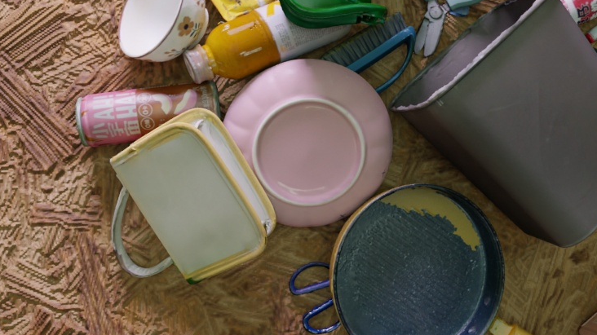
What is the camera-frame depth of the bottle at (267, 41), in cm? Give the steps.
Opposite edges: (195, 83), (349, 25)
True span parallel to the image plane: about 18.3 cm
Span in pixels = sqrt((349 - 195)^2 + (83 - 25)^2) = 165 px
Focal length: about 750 px
Distance = focal length * true span / span in pixels = 750 * 18.3 / 165 = 83.2 cm
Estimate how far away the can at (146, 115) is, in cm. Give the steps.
Opposite edges: (76, 123), (219, 105)
True span parallel to the image plane: about 15.8 cm
Span in pixels = sqrt((219 - 76)^2 + (123 - 105)^2) = 144 px
Distance = focal length * true span / span in pixels = 750 * 15.8 / 144 = 82.3 cm
